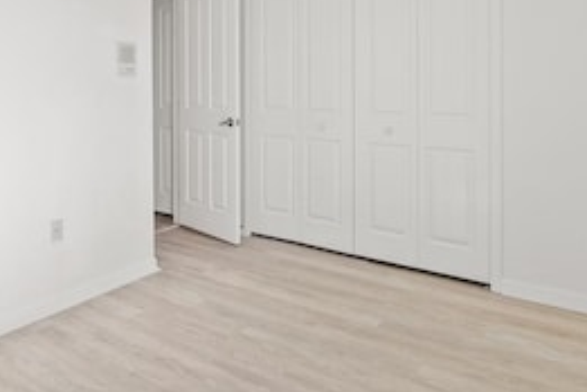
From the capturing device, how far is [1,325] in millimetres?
2810

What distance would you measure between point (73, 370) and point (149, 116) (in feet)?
5.24

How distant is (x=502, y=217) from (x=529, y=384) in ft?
3.76

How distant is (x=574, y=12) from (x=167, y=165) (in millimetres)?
3574

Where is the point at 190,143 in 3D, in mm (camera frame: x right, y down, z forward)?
(-896, -495, 4488)

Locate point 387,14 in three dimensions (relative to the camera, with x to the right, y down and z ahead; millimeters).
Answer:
(653, -1278, 3504)

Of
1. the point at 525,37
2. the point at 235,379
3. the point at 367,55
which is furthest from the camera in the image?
the point at 367,55

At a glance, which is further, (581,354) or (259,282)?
(259,282)

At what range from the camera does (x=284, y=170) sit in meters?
4.26

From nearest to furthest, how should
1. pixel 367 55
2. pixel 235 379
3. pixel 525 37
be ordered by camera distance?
1. pixel 235 379
2. pixel 525 37
3. pixel 367 55

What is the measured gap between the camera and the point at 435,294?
343cm

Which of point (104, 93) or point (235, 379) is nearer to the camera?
point (235, 379)

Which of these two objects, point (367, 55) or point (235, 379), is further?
point (367, 55)

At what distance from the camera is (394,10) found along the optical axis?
3.48 meters

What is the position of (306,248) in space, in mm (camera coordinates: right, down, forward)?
(91, 344, 4244)

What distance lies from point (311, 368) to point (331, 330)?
0.38m

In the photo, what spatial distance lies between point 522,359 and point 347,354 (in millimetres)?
801

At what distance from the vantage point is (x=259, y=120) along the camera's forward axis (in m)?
4.30

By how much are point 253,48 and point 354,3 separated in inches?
38.1

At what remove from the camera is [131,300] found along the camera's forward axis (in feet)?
10.6

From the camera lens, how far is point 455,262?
3627 millimetres

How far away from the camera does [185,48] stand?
14.2 feet

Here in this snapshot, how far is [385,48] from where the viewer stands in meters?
3.57
